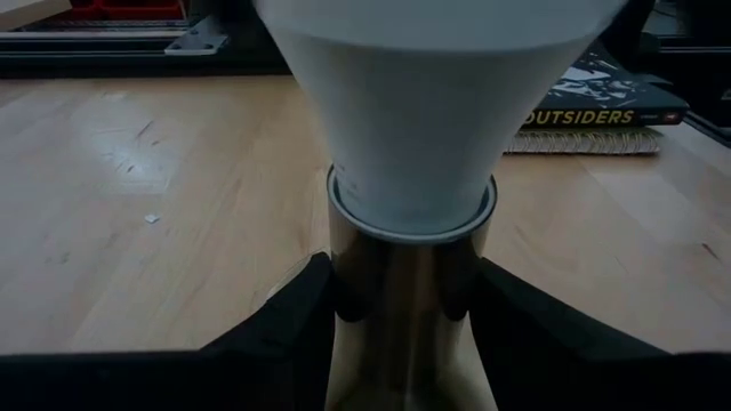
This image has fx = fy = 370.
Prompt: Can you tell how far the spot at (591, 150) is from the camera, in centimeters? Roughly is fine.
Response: 24

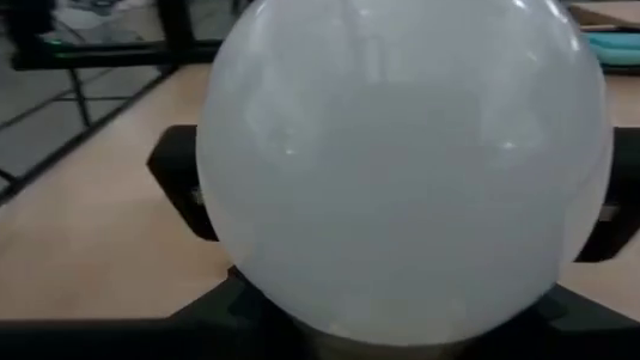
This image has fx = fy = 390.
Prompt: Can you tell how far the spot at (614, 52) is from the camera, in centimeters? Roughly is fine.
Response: 46

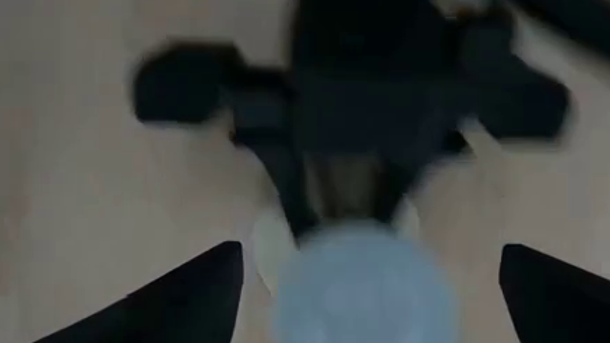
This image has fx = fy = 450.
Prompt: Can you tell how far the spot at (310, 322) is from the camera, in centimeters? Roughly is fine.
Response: 14

